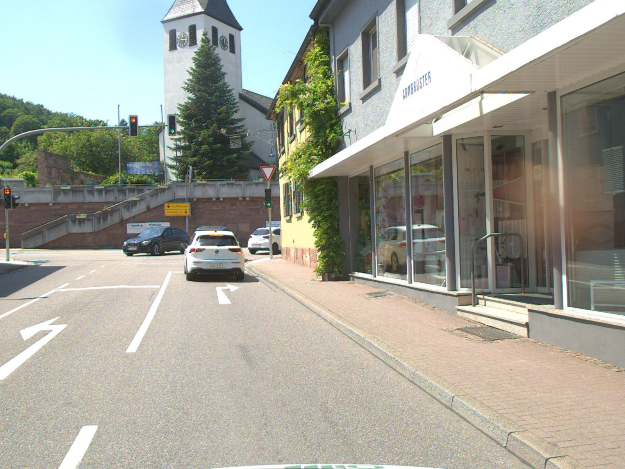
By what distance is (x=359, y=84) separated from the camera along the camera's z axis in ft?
47.8

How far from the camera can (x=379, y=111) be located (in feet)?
43.2

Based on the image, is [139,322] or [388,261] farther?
[388,261]

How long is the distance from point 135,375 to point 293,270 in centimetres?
1438

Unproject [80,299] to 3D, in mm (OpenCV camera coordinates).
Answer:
(-5125, 1376, 13830)

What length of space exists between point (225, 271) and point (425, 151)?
26.9ft

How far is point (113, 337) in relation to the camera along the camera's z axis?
883cm

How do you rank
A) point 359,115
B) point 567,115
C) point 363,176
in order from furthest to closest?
point 363,176
point 359,115
point 567,115

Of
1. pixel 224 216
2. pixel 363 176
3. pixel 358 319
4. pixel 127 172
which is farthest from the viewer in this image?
pixel 127 172

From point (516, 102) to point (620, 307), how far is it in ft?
8.77

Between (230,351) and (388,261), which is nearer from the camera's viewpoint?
(230,351)

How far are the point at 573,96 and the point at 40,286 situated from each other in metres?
15.1

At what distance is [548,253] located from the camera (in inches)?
383

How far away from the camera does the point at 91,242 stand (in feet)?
169

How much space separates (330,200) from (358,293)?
393 cm

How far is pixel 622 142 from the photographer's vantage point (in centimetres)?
776

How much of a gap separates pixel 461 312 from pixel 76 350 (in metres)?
5.55

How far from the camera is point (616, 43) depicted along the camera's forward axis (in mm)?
5542

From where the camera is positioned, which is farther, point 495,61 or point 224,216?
point 224,216

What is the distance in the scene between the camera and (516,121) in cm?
930

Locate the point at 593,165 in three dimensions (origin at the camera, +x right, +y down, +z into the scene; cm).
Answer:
(339, -80, 768)

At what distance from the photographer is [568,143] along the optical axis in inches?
305

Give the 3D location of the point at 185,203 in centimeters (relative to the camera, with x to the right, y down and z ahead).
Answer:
(-1055, -247, 5225)
